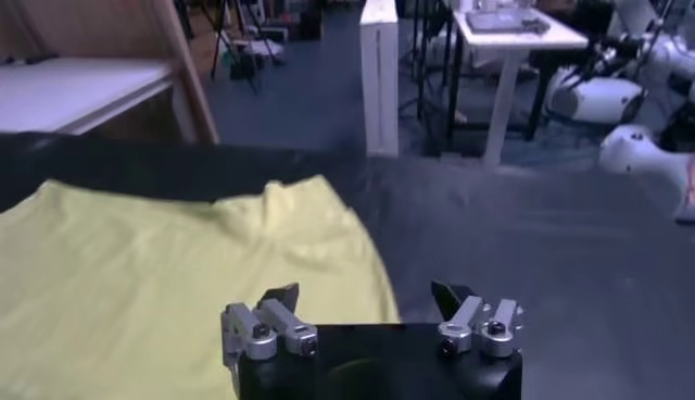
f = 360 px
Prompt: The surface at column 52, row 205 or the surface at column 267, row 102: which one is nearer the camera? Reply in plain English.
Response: The surface at column 52, row 205 is closer to the camera.

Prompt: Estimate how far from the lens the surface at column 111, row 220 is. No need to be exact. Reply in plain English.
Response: 515mm, roughly.

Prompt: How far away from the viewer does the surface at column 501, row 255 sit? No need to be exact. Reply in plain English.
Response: I'd say 422mm.

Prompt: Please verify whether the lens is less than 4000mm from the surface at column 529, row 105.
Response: yes

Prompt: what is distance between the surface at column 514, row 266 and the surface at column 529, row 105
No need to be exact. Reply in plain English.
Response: roughly 2852mm

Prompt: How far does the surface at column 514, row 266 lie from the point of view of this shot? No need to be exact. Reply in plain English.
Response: The camera is 406mm from the surface at column 514, row 266.

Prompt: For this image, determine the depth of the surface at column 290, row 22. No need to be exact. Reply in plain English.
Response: Roughly 4883mm from the viewpoint.

